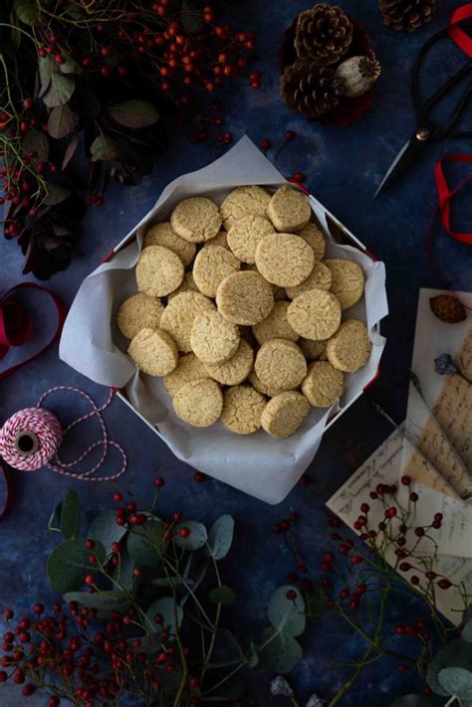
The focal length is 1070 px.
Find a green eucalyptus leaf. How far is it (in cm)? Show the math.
Pixel: (101, 601)
Opposite edges: (64, 597), (129, 604)
Size in the image = sqrt((129 - 64)^2 + (604 - 597)^2) = 65 px
True size: about 5.1 cm
Depth = focal length * true size / size in the image = 1070 * 5.1 / 65 = 84.0 cm
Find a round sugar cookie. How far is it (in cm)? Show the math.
Pixel: (184, 316)
Opposite edges: (173, 338), (196, 292)
Size in the image = sqrt((196 - 173)^2 + (338 - 292)^2) = 51 px
True size: about 3.9 cm
Depth = focal length * true size / size in the image = 1070 * 3.9 / 51 = 81.8 cm
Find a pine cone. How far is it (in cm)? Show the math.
Pixel: (311, 88)
Opposite edges: (281, 78), (339, 100)
Size in the image = sqrt((339 - 281)^2 + (100 - 78)^2) = 62 px
True size: about 4.8 cm
Depth = focal length * true size / size in the image = 1070 * 4.8 / 62 = 82.8 cm
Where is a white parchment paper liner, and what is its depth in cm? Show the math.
Pixel: (149, 394)
Opposite edges: (155, 203), (272, 501)
Size in the image = sqrt((272 - 155)^2 + (501 - 203)^2) = 320 px
True size: about 24.4 cm
Depth = focal length * true size / size in the image = 1070 * 24.4 / 320 = 81.6 cm
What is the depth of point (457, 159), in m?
0.857
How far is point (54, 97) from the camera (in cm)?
76.9
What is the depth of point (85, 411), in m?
0.891
